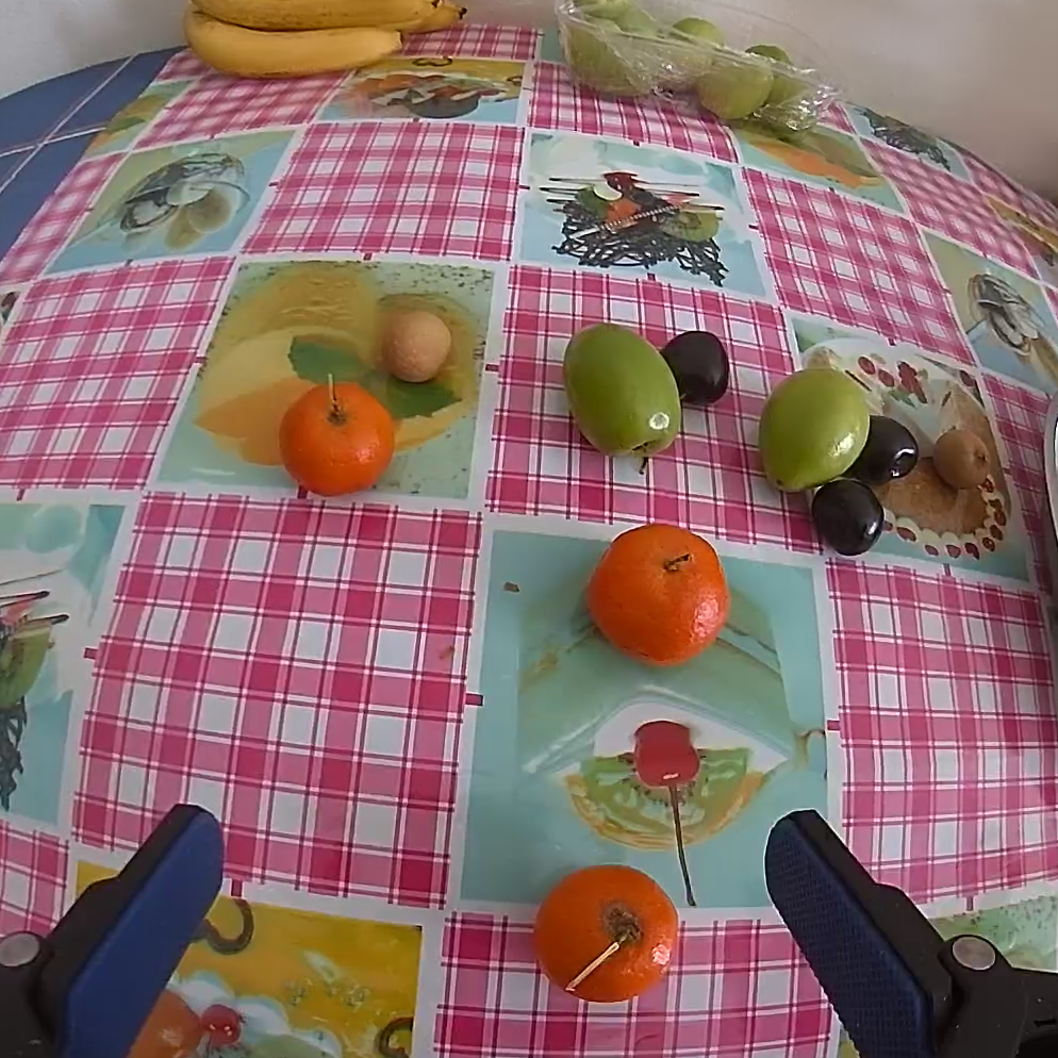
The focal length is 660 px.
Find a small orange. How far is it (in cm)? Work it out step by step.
Position in the image: (658, 596)
Endpoints: (598, 562), (723, 624)
Size in pixels = √((723 − 598)² + (624 − 562)²) = 140 px
Real size ≈ 3.8 cm
Depth = focal length × real size / size in pixels = 660 × 3.8 / 140 = 17.9 cm
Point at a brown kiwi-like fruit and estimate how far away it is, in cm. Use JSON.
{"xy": [959, 452], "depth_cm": 20.6}
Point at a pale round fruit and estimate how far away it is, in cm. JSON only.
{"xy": [415, 347], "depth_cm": 20.7}
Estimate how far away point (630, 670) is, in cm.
19.3
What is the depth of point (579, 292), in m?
0.242
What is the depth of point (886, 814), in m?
0.179
